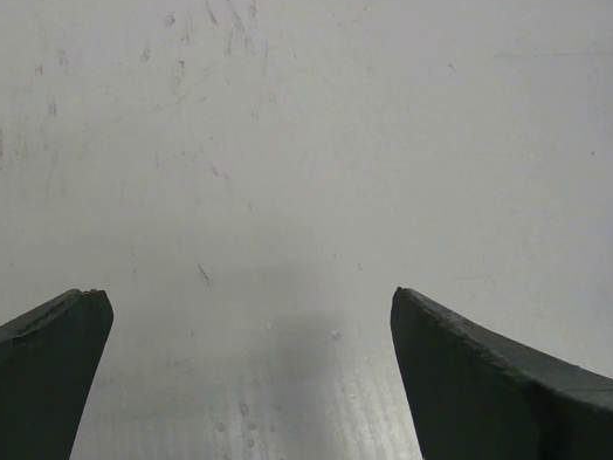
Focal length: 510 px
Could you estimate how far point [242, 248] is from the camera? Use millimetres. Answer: I'd estimate 207 mm.
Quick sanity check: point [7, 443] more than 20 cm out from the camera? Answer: No
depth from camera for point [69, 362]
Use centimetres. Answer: About 11.9 cm from the camera.
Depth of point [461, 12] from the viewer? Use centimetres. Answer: Maybe 27.4 cm.
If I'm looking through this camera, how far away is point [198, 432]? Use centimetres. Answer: 18.0 cm.
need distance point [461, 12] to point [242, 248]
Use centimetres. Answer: That's roughly 17.3 cm.
